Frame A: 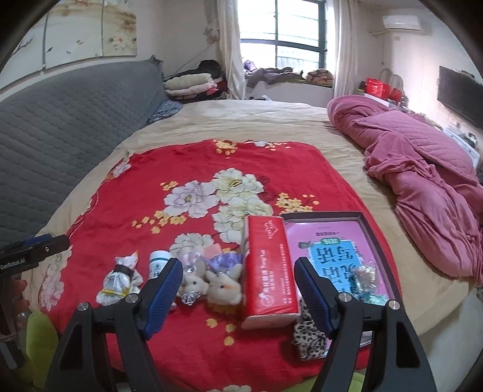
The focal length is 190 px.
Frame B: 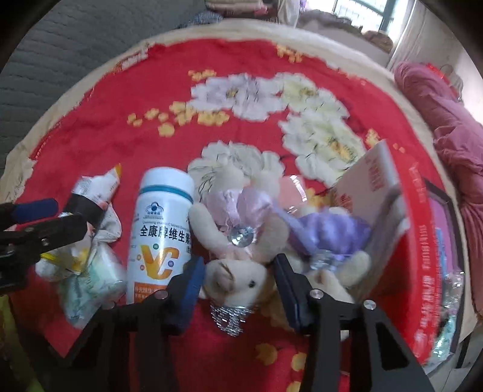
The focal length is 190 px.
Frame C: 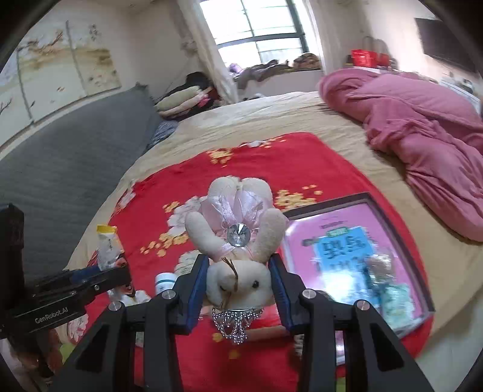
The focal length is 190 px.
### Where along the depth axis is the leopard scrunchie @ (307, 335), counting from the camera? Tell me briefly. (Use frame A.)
That's 7.5 inches.

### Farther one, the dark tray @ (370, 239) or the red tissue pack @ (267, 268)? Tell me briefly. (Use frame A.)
The dark tray, it's more distant.

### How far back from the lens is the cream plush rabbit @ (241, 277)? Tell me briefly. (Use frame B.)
I'd estimate 3.9 inches.

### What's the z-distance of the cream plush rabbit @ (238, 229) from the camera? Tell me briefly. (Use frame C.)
Looks like 4.8 inches.

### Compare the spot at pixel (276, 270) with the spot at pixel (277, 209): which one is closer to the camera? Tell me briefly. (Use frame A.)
The spot at pixel (276, 270) is closest.

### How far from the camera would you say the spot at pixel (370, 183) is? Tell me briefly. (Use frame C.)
Roughly 15.3 inches.

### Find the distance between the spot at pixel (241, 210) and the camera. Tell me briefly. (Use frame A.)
Somewhere near 18.0 inches.

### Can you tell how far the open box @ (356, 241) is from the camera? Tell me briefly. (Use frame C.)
About 11.9 inches from the camera.

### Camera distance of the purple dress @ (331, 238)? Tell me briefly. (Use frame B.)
Roughly 4.0 inches.

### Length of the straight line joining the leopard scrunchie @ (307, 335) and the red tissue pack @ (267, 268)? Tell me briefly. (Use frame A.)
It comes to 4.5 inches.

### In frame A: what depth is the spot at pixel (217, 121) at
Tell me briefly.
Around 40.6 inches.

